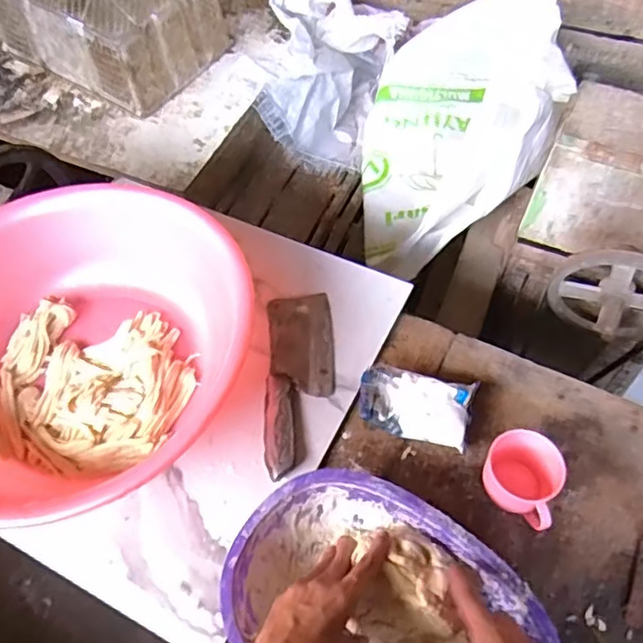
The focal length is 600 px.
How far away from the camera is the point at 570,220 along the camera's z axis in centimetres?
99.4

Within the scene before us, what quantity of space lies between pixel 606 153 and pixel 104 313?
0.74 metres

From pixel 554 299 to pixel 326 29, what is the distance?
926mm

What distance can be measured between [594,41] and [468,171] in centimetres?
74.3

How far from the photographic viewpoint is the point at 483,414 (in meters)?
0.71

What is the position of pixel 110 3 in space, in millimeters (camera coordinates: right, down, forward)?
(-485, -732, 1384)

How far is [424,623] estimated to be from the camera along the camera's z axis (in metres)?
0.54

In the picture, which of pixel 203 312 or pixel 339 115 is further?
pixel 339 115

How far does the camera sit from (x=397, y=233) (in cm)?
117.6

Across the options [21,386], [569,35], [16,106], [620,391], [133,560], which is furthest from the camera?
[569,35]

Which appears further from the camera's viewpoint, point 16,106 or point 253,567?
point 16,106

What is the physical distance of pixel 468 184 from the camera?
110.0cm

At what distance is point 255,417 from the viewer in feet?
2.28

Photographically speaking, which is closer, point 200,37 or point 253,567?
point 253,567

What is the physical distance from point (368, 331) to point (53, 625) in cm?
111.9

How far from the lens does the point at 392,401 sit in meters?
0.70

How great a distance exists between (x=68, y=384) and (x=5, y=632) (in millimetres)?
976

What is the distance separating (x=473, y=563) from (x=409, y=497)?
3.27 inches

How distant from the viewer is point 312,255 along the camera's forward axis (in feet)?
2.76

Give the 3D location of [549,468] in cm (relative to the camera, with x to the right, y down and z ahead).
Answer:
(23.4, 15.0, 61.7)

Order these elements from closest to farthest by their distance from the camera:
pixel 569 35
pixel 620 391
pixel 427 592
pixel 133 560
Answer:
pixel 427 592, pixel 133 560, pixel 620 391, pixel 569 35

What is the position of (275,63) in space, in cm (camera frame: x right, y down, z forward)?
(-10.6, -60.0, 139.6)

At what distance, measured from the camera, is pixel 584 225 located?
99.1 cm
